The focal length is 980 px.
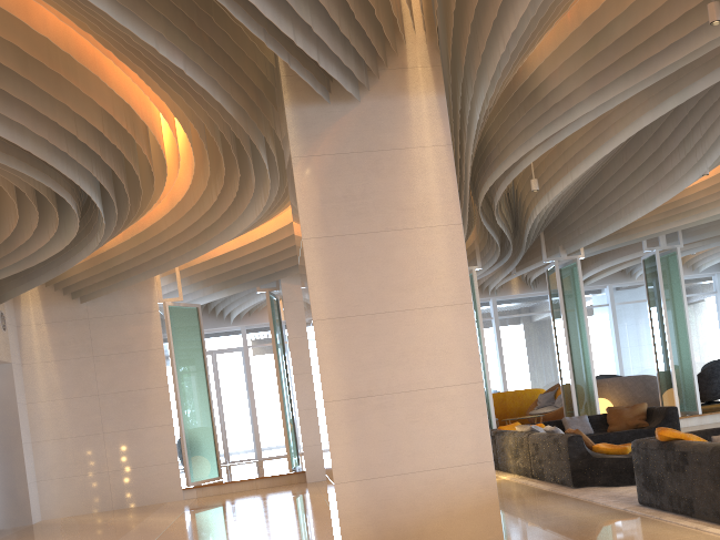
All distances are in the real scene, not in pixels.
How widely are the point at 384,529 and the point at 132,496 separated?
34.1 ft

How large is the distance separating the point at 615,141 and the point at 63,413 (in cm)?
1077

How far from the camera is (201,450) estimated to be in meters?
17.4

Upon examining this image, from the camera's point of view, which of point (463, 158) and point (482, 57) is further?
point (463, 158)

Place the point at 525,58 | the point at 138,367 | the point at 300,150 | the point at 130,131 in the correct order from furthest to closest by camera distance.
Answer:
the point at 138,367 → the point at 130,131 → the point at 525,58 → the point at 300,150

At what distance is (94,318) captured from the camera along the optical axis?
1715cm

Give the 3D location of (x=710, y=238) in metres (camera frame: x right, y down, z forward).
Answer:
(6.96, -0.65, 19.17)

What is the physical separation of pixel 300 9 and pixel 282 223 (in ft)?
27.8

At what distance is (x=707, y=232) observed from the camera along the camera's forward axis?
18.1 metres

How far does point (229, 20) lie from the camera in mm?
7201

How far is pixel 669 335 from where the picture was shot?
1797 cm

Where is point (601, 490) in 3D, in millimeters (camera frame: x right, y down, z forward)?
(2434, 2218, 9599)

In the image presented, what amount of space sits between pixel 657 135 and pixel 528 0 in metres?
6.23

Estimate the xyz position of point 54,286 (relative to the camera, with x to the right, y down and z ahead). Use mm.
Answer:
(-5041, 317, 17146)

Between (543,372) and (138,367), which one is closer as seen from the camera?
(138,367)

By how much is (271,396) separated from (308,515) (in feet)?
43.3

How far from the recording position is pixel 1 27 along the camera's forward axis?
6.84 metres

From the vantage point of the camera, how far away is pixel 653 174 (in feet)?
43.3

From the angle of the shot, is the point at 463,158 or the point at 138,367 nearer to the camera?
the point at 463,158

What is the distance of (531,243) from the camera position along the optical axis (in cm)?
1748

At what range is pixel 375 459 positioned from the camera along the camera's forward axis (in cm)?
743

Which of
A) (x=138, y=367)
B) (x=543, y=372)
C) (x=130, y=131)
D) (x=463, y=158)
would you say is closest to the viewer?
(x=130, y=131)

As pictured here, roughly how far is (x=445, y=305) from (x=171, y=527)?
627 centimetres
